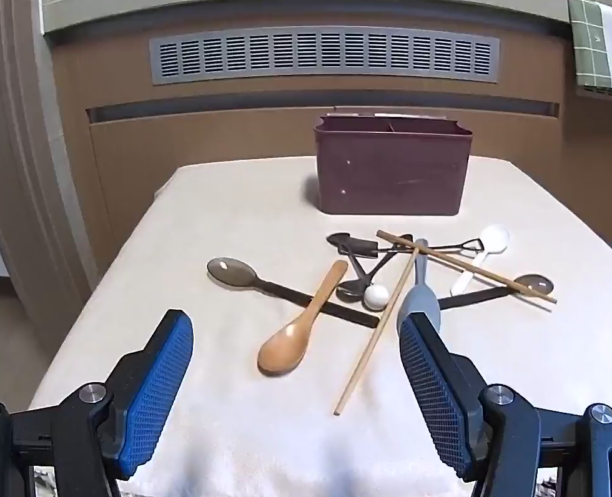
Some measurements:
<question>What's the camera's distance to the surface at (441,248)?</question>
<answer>385 mm.</answer>
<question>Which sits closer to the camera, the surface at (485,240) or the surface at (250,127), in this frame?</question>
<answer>The surface at (485,240).</answer>
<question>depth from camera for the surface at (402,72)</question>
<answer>563 mm.</answer>
